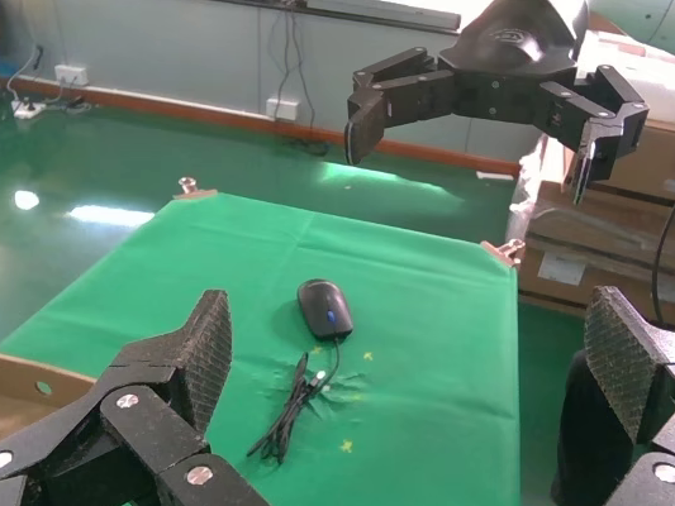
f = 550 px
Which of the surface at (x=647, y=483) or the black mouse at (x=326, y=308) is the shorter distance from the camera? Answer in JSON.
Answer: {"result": "surface at (x=647, y=483)"}
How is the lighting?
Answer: It is bright, with light reflecting off the shiny floor.
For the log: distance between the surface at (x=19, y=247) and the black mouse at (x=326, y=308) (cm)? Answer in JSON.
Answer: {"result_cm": 190.0}
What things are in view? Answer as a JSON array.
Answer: ["computer mouse", "cable", "green cloth", "metal clips", "robot grippers", "cardboard boxes", "wall sockets", "green floor"]
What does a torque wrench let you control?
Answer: How tightly a fastener is turned
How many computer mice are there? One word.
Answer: One
